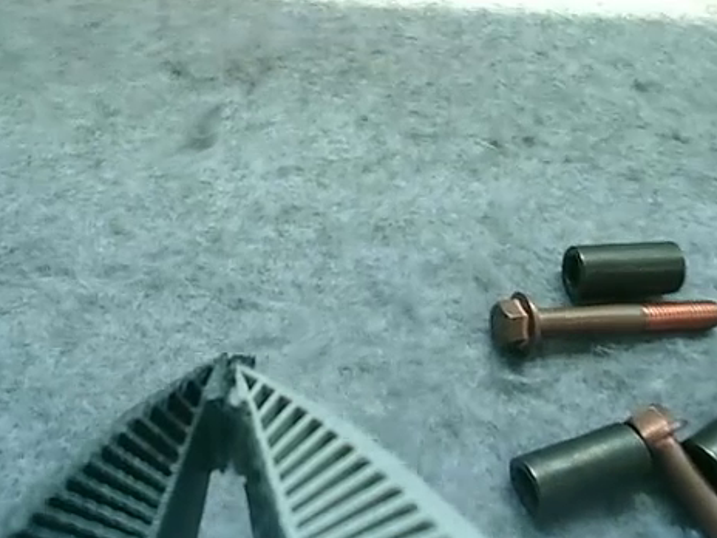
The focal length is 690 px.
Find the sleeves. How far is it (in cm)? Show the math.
Pixel: (623, 271)
Edge pixels: (622, 242), (625, 301)
Size in the image = sqrt((625 - 622)^2 + (301 - 242)^2) = 59 px
Physical size ≈ 1.9 cm
Distance from the camera = focal length * physical size / size in the image = 690 * 1.9 / 59 = 22.2 cm
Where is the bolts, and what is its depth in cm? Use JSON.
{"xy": [609, 316], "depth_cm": 22.5}
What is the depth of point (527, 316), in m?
0.220
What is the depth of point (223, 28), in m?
0.329
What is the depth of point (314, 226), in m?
0.261
